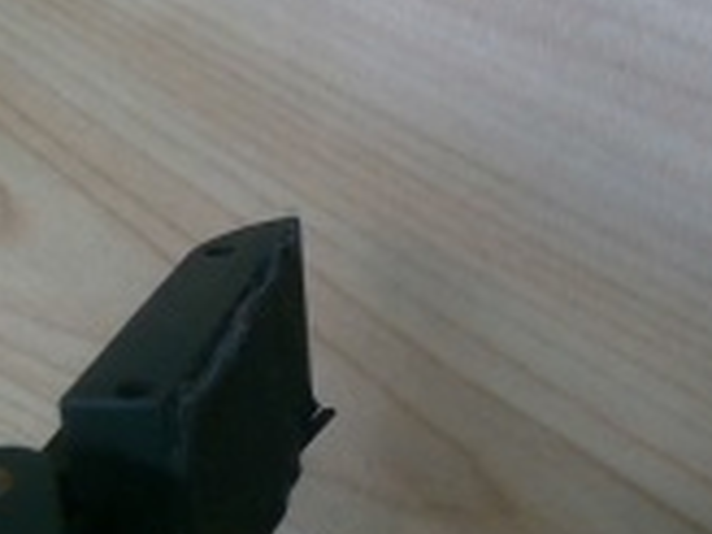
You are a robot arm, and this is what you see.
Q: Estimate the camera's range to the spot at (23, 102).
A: Approximately 14.8 centimetres
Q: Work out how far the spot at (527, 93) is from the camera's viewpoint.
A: Approximately 12.8 centimetres
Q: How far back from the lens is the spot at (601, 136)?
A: Approximately 12.4 centimetres
